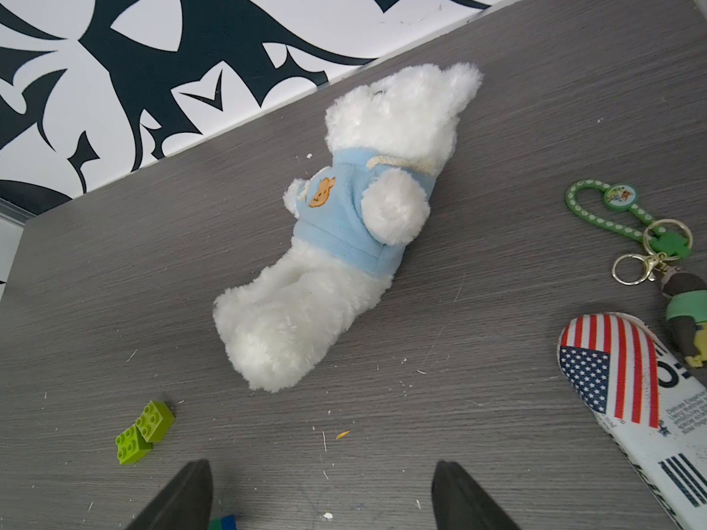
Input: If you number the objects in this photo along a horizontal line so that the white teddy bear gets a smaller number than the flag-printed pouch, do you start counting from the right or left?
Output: left
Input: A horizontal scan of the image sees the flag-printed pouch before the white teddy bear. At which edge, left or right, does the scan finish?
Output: left
